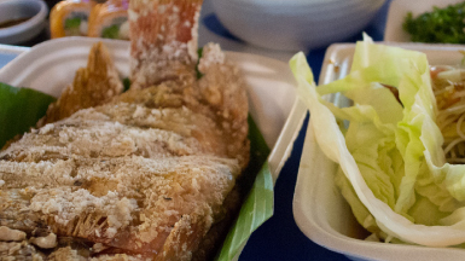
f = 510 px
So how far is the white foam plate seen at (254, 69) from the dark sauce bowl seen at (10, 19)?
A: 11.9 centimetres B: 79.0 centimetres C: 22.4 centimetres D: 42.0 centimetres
C

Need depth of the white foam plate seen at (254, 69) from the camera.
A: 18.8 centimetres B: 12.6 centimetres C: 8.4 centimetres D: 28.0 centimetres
D

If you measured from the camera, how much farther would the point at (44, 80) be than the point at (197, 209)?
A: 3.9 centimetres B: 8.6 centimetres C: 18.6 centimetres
B

